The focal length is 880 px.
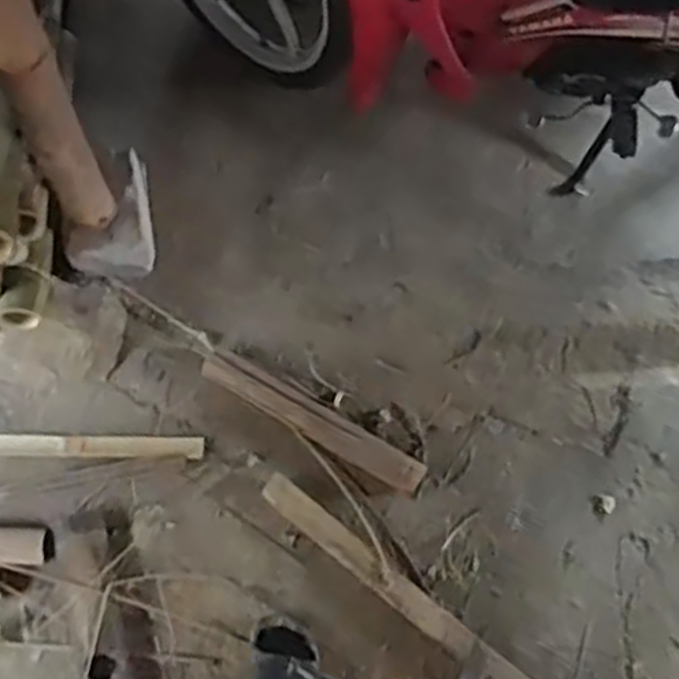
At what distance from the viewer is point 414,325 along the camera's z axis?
5.587ft

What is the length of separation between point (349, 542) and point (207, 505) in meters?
0.26

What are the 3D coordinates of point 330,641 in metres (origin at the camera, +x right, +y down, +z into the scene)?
(-0.015, 0.515, 1.487)

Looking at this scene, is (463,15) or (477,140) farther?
(477,140)

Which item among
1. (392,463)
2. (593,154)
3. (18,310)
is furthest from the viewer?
(593,154)

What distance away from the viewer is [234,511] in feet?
4.99

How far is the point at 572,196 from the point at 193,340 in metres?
0.78

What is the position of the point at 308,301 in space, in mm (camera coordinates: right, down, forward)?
(-58, -69, 1638)

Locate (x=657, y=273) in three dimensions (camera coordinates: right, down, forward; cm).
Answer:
(61.2, -12.7, 172.5)

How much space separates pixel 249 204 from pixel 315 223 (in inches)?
5.04

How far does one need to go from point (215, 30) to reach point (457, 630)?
1.15m

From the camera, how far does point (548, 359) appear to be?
1.65 meters

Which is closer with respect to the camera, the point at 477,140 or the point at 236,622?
the point at 236,622

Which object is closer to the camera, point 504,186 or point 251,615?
point 251,615

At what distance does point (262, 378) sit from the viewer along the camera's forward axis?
1598mm

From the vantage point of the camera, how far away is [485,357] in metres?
1.65

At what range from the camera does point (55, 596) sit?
144.7 centimetres

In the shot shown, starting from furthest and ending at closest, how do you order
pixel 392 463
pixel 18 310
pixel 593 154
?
1. pixel 593 154
2. pixel 392 463
3. pixel 18 310

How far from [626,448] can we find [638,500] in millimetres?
96

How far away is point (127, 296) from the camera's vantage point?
160.0 centimetres

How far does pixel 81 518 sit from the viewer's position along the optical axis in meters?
1.50

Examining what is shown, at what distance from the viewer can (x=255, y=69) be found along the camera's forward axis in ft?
5.37

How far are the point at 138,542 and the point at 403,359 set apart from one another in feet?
1.93
